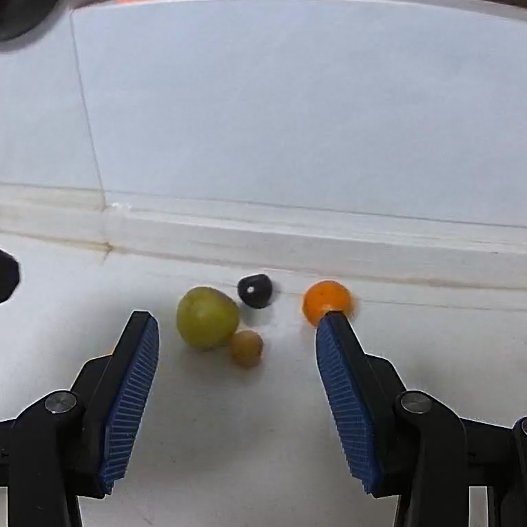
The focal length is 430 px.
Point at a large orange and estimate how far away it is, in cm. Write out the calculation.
Location: (324, 297)
Edges: (302, 309), (350, 293)
Apparent size = √((350 - 302)² + (309 - 293)²) = 51 px
Physical size ≈ 3.9 cm
Depth = focal length · physical size / apparent size = 430 · 3.9 / 51 = 32.9 cm
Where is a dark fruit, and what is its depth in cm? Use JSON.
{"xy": [255, 291], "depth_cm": 34.1}
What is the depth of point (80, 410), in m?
0.075
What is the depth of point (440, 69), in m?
0.276
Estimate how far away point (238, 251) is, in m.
0.391
